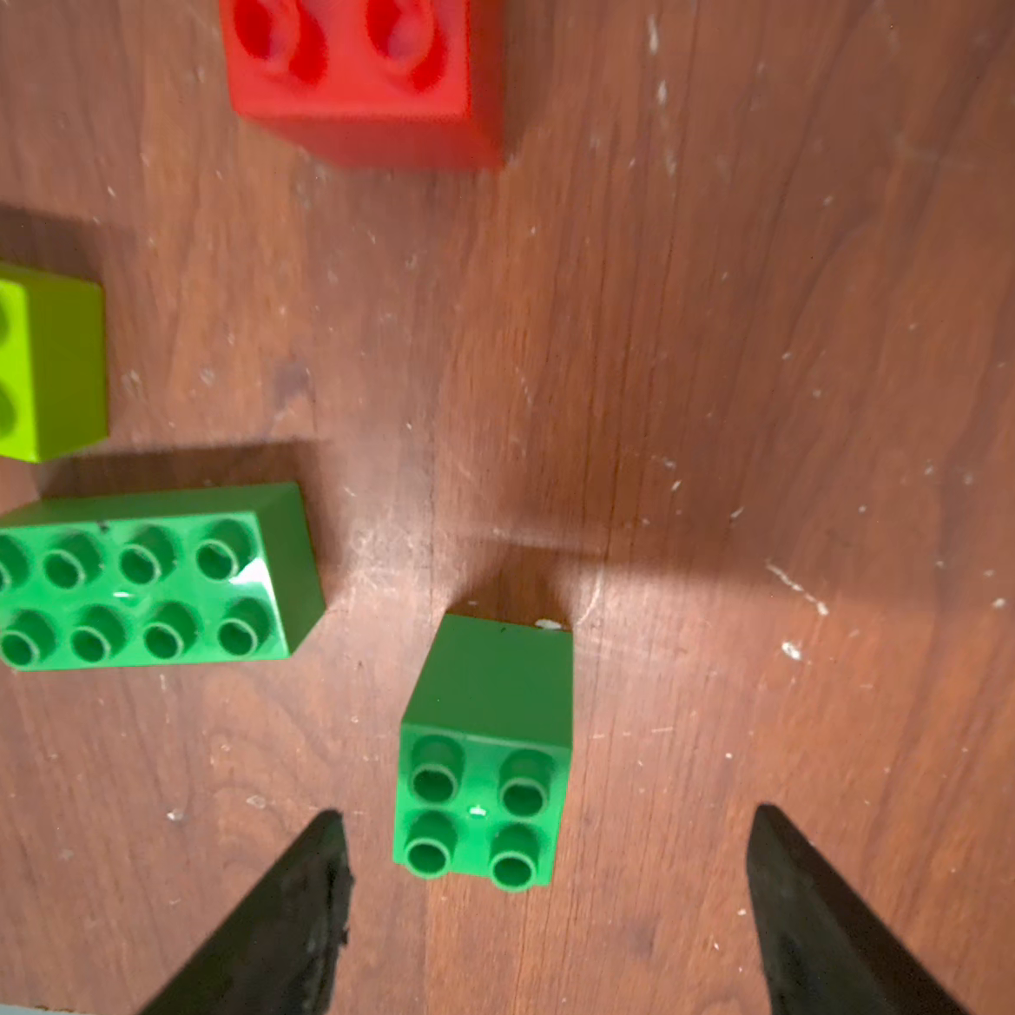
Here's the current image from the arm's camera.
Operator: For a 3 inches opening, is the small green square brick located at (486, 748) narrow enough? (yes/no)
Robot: Yes.
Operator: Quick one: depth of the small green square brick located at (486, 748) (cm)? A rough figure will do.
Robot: 11 centimeters.
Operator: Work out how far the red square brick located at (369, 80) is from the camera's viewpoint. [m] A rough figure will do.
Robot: 0.08 meters.
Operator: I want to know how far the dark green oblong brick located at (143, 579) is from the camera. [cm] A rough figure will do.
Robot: 12 centimeters.
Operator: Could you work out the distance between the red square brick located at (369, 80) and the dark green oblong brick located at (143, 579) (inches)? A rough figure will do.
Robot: 4 inches.
